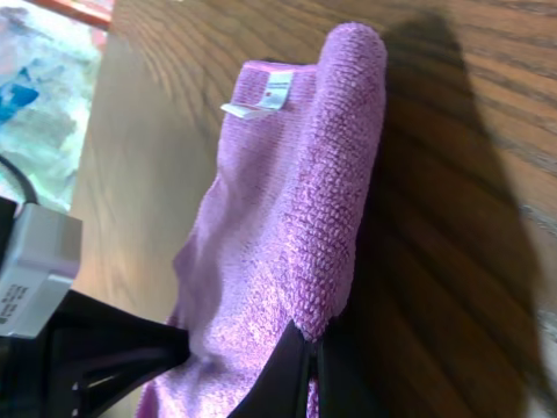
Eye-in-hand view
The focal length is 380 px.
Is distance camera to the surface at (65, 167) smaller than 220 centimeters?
Yes
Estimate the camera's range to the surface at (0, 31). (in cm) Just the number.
87.3
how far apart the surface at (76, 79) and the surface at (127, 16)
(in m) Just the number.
0.477
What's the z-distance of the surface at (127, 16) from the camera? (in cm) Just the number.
58.3
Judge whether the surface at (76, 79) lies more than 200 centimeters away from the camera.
No
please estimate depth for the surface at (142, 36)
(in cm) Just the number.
48.1
